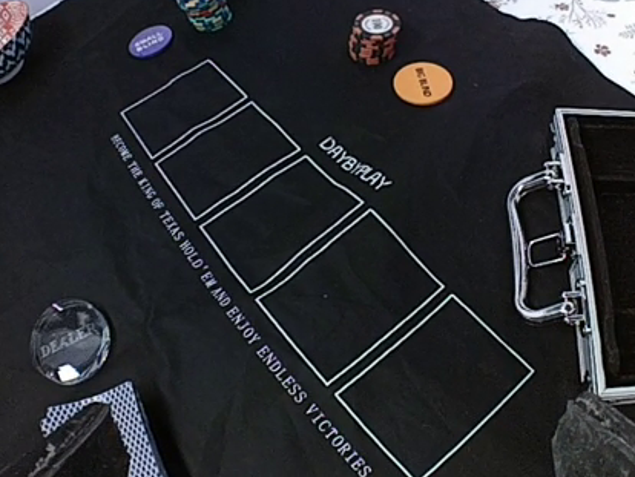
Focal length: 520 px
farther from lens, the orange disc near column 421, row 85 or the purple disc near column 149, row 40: the purple disc
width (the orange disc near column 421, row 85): 49mm
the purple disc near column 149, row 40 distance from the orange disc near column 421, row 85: 274mm
